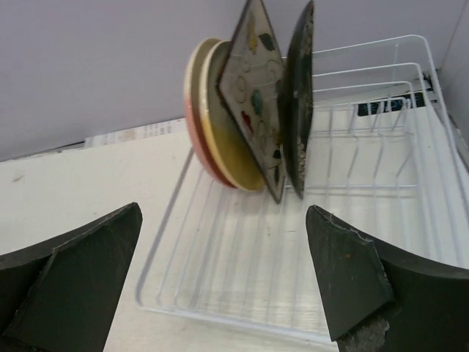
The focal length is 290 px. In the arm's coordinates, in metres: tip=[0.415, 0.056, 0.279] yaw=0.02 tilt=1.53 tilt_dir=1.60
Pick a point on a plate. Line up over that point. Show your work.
Plate: at (230, 153)
Where the gripper would land: (287, 316)
Offset right in the image ≈ -0.036 m
Offset up in the image ≈ 0.161 m
Image right, in the arm's axes = (cos(yaw), sin(yaw)) = (cos(0.02), sin(0.02)) = (1.000, 0.020)
Image up, in the arm's axes = (-sin(yaw), cos(yaw)) = (-0.020, 1.000)
Move = offset right * image right + offset up * image up = -0.036 * (1.000, 0.020) + 0.161 * (-0.020, 1.000) = (-0.039, 0.160) m
Target = tip + move = (0.415, 0.056) + (-0.039, 0.160) = (0.376, 0.216) m
Length of the move = sqrt((-0.039)^2 + 0.160^2) = 0.165 m
Lined up before moving (within 0.02 m)? 0.165 >= 0.02, so no
